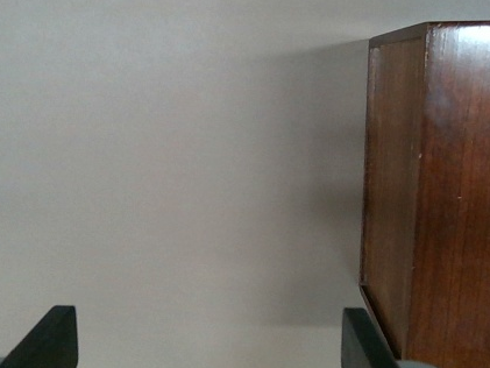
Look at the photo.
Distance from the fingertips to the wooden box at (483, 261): three hundred forty millimetres.
